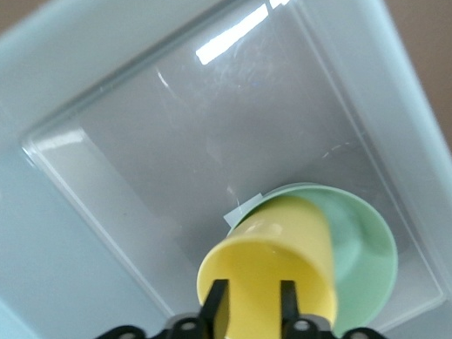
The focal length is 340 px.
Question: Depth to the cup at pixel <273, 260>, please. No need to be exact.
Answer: 26 cm.

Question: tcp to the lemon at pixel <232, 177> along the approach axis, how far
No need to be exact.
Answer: I don't see a lemon.

